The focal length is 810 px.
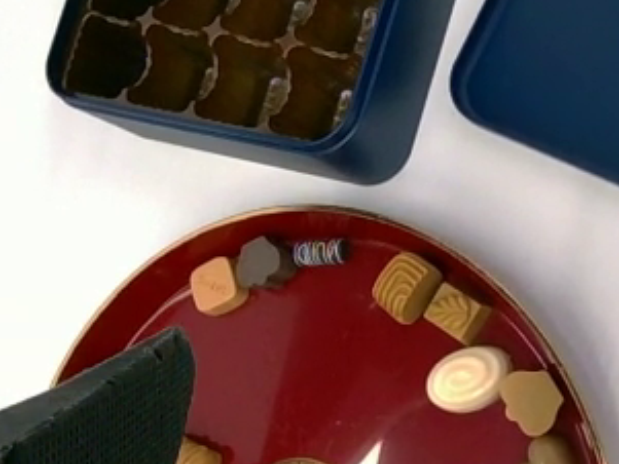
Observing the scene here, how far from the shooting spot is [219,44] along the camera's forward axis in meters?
0.395

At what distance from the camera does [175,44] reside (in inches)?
16.46

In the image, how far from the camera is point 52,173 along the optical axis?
50.3cm

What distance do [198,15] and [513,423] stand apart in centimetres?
25.5

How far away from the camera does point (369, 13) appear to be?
15.21 inches

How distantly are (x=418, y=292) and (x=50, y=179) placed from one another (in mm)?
258

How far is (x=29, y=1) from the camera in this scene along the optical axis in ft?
1.787

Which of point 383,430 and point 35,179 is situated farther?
point 35,179

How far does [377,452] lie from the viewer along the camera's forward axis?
359 millimetres

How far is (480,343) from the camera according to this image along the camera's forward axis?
342 millimetres

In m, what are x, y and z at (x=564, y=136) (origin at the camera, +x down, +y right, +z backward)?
(-0.043, 0.114, -0.349)

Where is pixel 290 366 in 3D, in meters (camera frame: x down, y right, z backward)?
(0.065, -0.008, -0.391)

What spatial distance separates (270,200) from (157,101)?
2.89 inches

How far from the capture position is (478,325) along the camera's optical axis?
0.340 m

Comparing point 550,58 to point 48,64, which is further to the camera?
point 48,64

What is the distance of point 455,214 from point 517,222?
3.0 cm

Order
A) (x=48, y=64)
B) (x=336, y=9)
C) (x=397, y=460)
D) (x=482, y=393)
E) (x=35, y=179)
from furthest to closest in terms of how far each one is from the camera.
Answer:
1. (x=35, y=179)
2. (x=48, y=64)
3. (x=336, y=9)
4. (x=397, y=460)
5. (x=482, y=393)

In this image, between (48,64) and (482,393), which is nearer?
(482,393)

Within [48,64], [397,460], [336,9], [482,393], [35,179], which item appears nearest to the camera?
[482,393]

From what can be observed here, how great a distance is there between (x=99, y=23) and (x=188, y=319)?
0.522 ft

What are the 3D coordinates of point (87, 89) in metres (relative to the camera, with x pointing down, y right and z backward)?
(-0.073, -0.112, -0.440)

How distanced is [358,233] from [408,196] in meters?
0.030

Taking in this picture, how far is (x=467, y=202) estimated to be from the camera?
36.7 centimetres
